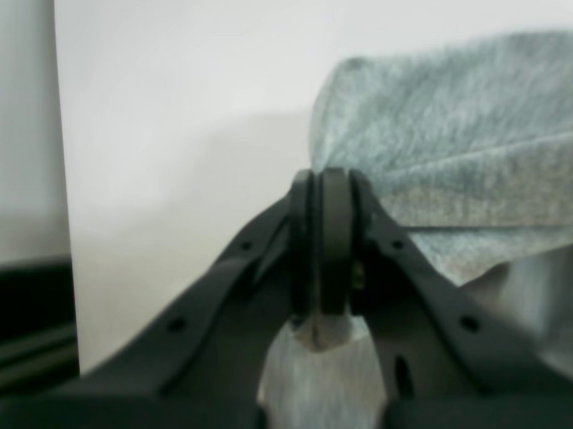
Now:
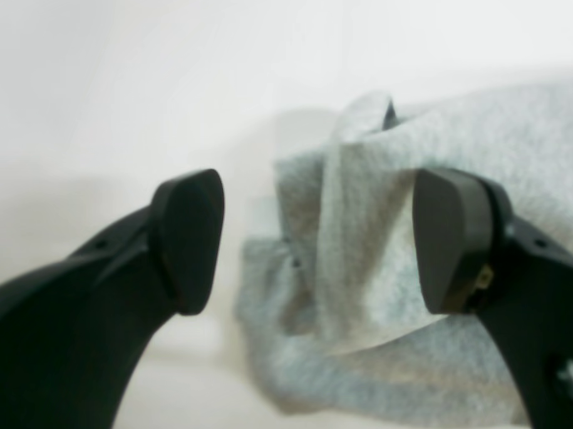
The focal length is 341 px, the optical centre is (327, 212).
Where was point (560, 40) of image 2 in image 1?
out of view
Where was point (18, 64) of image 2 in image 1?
[138, 18]
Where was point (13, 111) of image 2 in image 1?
[128, 59]
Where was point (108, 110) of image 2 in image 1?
[213, 51]
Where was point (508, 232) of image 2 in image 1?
on the gripper
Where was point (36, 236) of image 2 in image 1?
[131, 172]
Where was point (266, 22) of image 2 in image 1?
out of view
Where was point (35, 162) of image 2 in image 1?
[140, 103]
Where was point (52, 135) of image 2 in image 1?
[159, 78]
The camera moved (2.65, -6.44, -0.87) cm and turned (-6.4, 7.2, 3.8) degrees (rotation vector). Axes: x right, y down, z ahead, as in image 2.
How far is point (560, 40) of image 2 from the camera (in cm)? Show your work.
Same point in image 1: out of view, so can't triangulate
Depth ≈ 15.7 cm
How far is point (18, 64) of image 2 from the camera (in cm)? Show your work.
Same point in image 1: (138, 18)
Lens distortion: too large to triangulate
Depth ≈ 23.3 cm
